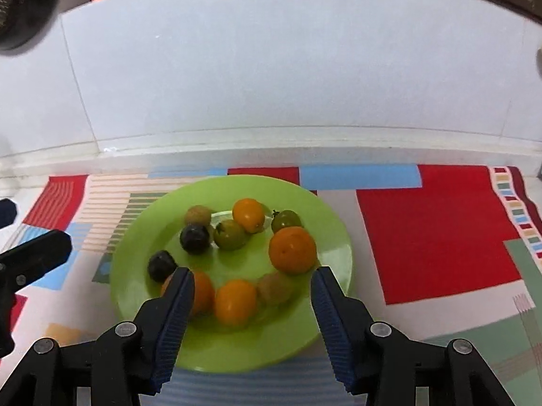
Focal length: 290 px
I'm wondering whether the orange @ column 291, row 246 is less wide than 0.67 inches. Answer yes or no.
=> No
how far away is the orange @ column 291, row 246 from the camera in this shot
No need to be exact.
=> 9 inches
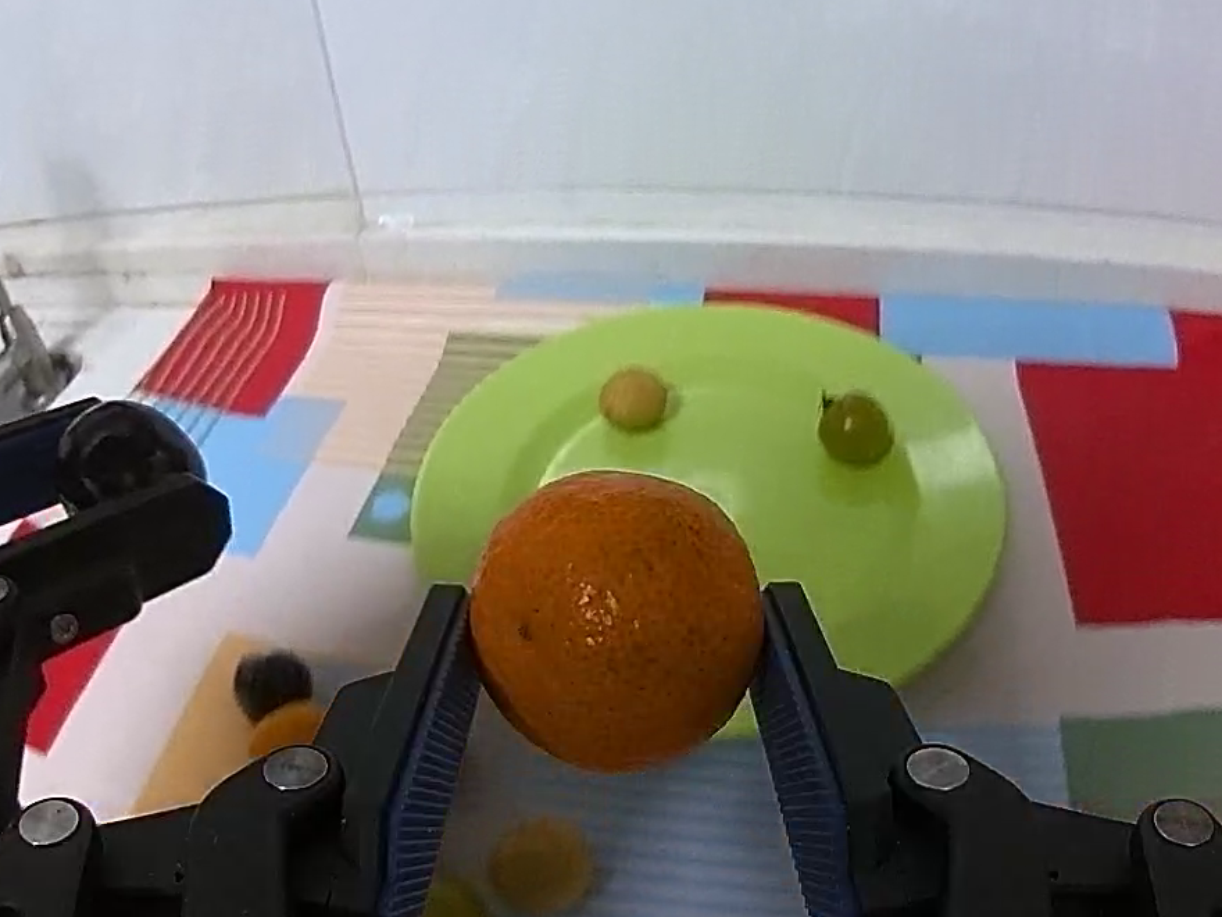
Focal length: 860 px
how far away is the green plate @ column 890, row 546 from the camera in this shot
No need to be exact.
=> 11 inches
